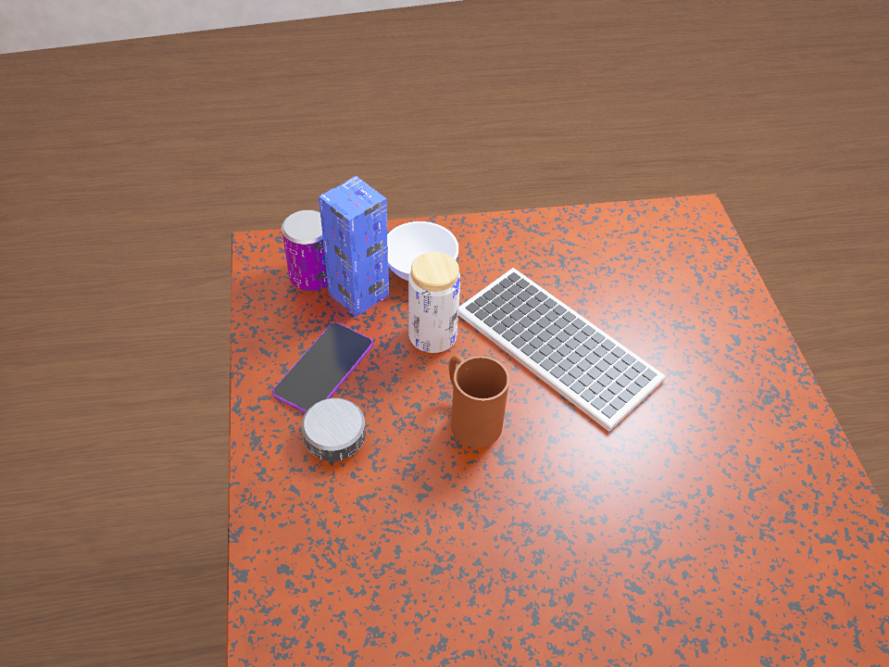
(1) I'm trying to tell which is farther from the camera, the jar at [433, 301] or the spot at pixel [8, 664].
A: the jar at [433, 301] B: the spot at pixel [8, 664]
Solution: B
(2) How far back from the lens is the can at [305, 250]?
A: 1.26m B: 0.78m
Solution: A
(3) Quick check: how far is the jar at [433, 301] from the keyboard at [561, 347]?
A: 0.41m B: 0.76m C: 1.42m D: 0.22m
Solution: D
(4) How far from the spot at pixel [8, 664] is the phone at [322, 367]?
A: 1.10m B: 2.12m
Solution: A
